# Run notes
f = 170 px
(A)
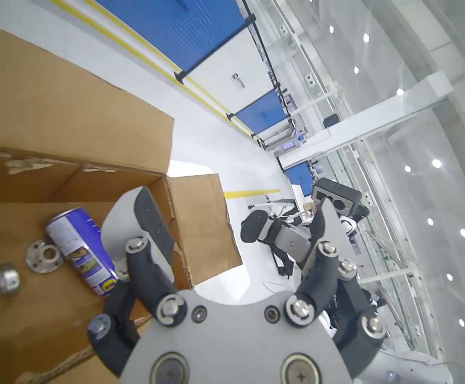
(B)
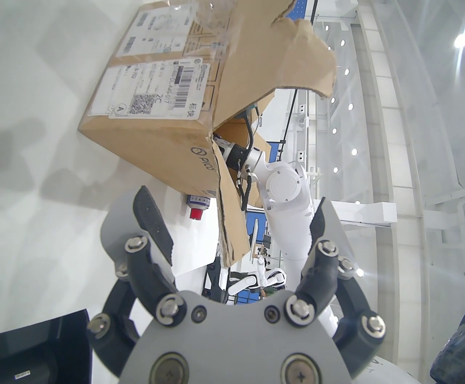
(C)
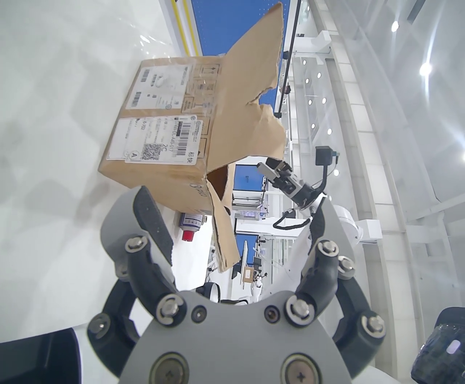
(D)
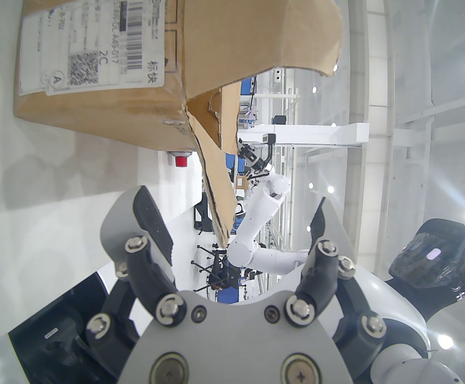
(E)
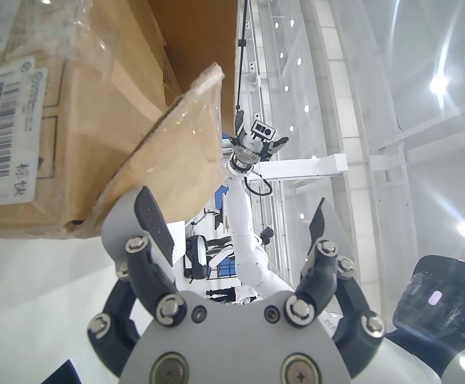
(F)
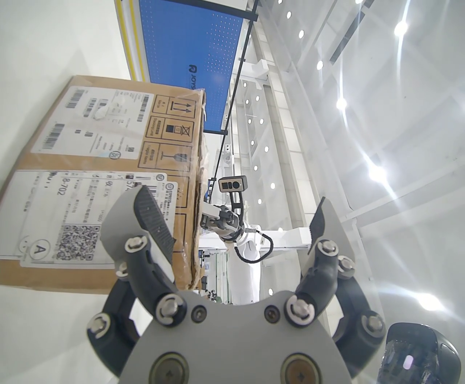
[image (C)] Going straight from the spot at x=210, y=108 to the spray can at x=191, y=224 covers 0.3 metres.
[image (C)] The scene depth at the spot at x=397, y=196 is 4.6 metres.
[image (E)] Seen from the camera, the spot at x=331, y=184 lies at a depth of 5.7 metres.
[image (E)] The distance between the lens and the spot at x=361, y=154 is 5.0 metres.
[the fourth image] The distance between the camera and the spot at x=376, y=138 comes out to 4.6 metres.
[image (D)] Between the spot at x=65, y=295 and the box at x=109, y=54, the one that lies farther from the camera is the spot at x=65, y=295.
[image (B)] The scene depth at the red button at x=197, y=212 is 0.5 metres.
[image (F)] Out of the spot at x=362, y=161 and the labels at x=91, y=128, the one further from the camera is the spot at x=362, y=161.
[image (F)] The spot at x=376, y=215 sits 4.3 metres from the camera.
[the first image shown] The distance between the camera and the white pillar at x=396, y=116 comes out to 4.1 metres.
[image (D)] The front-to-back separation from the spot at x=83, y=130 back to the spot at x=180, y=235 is 2.3 metres.
